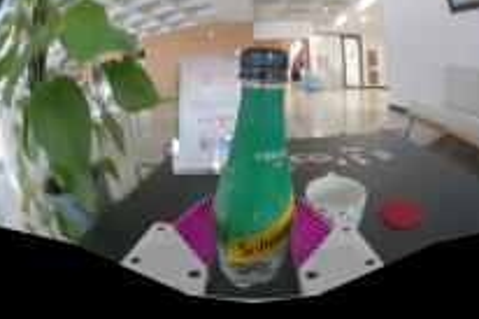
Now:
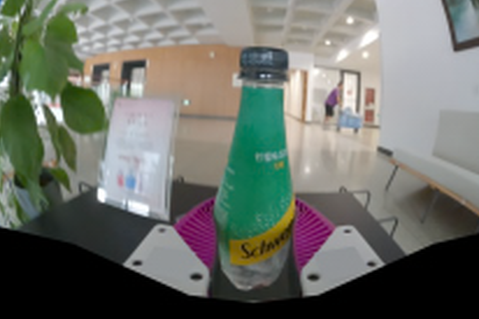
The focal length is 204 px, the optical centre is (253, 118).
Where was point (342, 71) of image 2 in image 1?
[342, 36]
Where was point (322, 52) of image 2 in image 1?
[320, 19]
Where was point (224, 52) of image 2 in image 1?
[223, 29]
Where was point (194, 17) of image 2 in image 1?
[191, 0]
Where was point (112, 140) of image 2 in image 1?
[188, 106]
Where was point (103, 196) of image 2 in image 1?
[183, 168]
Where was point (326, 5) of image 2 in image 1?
out of view
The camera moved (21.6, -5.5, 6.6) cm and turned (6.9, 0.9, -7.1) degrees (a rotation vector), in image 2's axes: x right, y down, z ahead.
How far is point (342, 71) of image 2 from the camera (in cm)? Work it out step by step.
In image 1: (342, 36)
Lens distortion: too large to triangulate
Estimated depth ≈ 706.8 cm
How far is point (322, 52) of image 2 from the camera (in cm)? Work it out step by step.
In image 1: (320, 19)
Lens distortion: too large to triangulate
Estimated depth ≈ 701.1 cm
